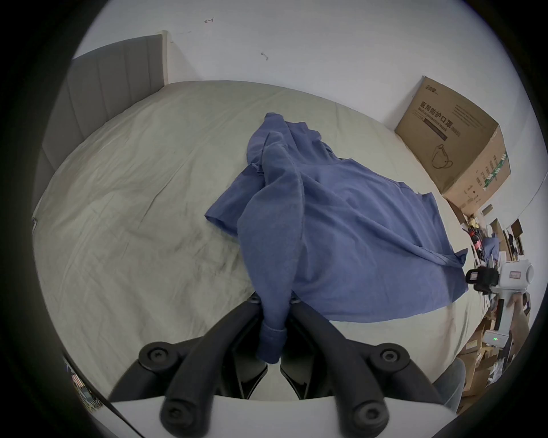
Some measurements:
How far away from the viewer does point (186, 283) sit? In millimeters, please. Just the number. 149
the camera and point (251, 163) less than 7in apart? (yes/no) no
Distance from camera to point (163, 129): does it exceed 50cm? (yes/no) no
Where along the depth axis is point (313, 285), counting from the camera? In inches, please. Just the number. 6.1
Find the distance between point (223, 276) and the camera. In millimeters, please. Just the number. 163
